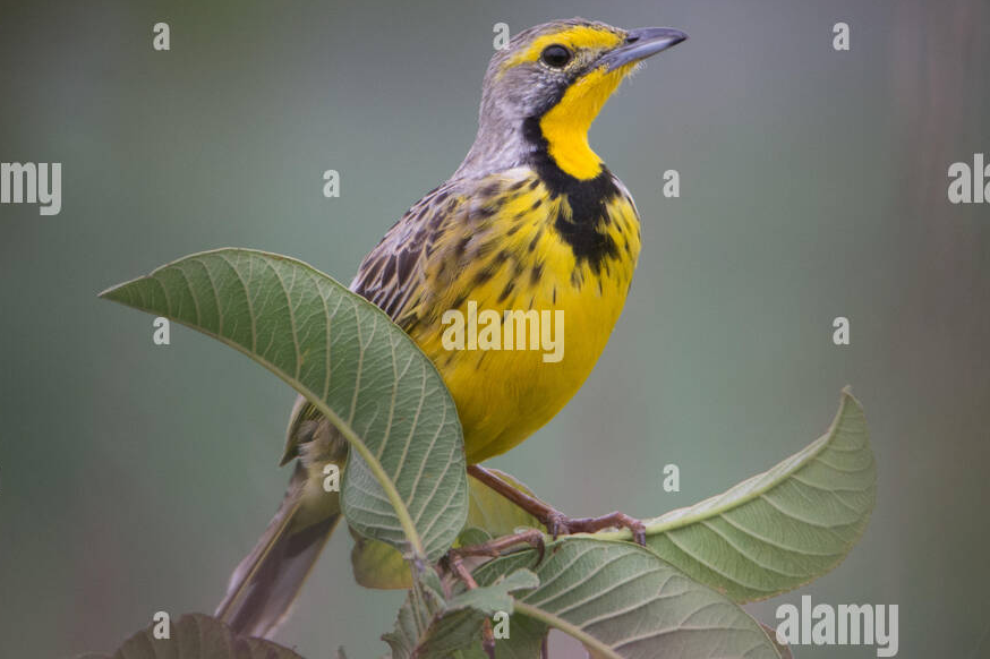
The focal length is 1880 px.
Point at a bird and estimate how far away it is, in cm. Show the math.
Pixel: (483, 265)
Edges: (266, 632), (633, 31)
Size in pixels = sqrt((633 - 266)^2 + (632 - 31)^2) = 704 px
Real size ≈ 19.9 cm
Depth = focal length * real size / size in pixels = 1880 * 19.9 / 704 = 53.1 cm
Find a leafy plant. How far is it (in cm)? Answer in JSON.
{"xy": [483, 621], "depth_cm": 38.1}
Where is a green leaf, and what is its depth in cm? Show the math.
Pixel: (334, 382)
Edges: (193, 255), (467, 511)
Size in pixels = sqrt((467 - 193)^2 + (511 - 255)^2) = 375 px
Real size ≈ 7.6 cm
Depth = focal length * real size / size in pixels = 1880 * 7.6 / 375 = 38.1 cm
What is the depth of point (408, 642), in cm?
38.1
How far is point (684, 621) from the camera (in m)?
0.391
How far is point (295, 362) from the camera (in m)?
0.380
